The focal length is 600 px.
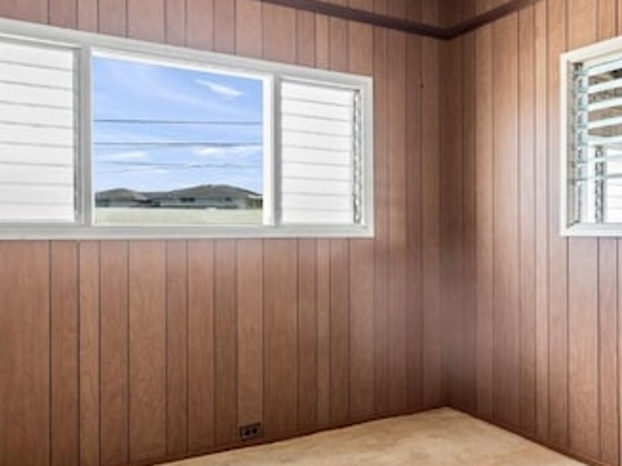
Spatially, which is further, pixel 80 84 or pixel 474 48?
pixel 474 48

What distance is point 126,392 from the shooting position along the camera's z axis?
295 cm

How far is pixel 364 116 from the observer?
362cm

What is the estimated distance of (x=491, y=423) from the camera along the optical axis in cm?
347

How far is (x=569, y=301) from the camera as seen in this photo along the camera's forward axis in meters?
2.99

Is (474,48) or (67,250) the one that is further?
(474,48)

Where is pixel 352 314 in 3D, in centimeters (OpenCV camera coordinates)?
(26, 49, 355)

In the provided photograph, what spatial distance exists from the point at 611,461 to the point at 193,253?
2.31m

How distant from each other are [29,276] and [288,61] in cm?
173

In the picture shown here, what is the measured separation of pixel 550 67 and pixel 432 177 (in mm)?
1016

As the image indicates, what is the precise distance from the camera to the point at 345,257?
3.54 m

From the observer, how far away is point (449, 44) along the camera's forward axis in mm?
3840

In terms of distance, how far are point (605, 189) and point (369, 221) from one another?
133 centimetres

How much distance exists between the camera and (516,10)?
131 inches

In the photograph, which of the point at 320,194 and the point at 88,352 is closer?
the point at 88,352

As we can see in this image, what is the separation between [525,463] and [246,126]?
7.51 feet

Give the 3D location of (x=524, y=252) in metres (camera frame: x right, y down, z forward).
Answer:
(1.20, 0.11, 3.27)

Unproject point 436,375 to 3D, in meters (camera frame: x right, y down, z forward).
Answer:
(0.83, 0.93, 3.82)

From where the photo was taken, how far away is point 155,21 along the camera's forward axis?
9.93ft

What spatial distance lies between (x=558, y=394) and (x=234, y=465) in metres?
1.71

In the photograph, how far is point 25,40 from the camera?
2789 mm
